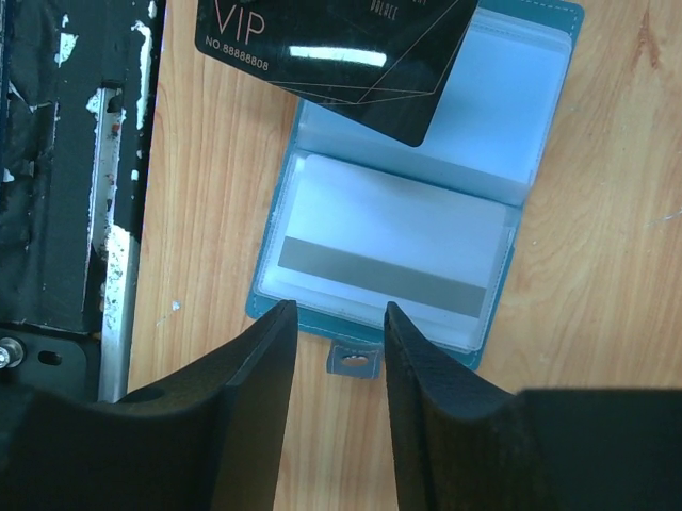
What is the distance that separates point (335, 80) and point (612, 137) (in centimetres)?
12.7

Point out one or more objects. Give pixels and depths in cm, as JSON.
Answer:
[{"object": "dark VIP card", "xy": [334, 53], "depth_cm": 13.4}, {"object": "whitish striped card", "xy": [392, 238], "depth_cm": 18.8}]

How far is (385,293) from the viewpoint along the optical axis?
189 mm

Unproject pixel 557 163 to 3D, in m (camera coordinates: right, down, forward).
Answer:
(0.093, -0.039, 0.192)

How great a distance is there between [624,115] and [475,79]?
2.70 inches

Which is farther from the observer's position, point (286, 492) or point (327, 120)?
point (286, 492)

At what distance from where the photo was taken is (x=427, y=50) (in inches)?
4.85

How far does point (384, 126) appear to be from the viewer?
0.14 metres

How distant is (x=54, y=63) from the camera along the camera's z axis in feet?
0.66

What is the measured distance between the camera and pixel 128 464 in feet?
0.16

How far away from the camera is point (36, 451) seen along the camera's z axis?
3.6 cm

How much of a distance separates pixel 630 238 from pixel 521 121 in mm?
73

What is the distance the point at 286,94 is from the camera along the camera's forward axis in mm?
196

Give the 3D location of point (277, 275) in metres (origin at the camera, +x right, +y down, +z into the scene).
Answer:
(-0.026, 0.008, 0.190)

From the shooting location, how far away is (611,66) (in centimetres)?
18.5

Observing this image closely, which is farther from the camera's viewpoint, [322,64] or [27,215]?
[27,215]

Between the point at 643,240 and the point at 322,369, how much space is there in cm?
15.2

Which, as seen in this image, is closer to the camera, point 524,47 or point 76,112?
point 524,47
